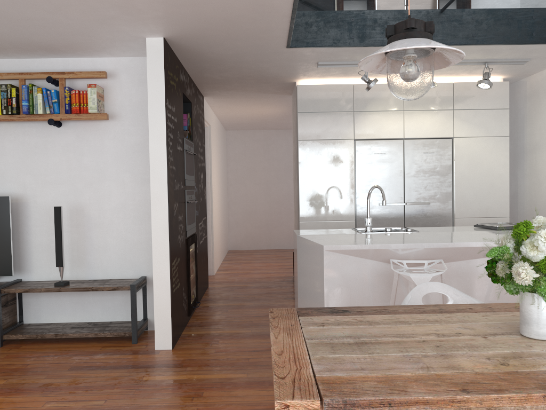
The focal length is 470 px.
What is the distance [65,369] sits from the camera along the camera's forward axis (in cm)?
347

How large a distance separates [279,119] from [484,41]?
4.63m

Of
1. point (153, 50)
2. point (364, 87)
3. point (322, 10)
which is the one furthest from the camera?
point (364, 87)

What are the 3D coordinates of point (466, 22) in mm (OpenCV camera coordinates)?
(1669, -1573, 4084)

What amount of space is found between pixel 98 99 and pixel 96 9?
113cm

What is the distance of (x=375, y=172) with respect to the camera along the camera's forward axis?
5.35 meters

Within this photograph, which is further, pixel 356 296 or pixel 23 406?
pixel 356 296

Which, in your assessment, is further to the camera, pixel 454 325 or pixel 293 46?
pixel 293 46

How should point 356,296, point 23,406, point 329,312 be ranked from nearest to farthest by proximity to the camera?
1. point 329,312
2. point 23,406
3. point 356,296

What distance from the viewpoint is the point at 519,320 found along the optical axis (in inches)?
70.0

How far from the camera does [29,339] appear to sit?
418 centimetres

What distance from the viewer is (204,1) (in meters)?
3.06

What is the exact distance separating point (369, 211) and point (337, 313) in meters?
2.00

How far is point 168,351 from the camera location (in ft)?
12.5

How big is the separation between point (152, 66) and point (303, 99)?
79.1 inches

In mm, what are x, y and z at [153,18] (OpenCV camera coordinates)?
(-846, -1314, 3344)

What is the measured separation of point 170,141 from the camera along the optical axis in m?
3.91

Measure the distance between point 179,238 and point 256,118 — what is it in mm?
4457

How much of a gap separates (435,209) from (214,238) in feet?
10.9

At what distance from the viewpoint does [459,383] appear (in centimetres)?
134

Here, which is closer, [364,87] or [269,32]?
[269,32]

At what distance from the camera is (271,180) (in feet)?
32.6

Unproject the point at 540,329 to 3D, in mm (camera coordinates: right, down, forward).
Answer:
(955, 443, 1689)
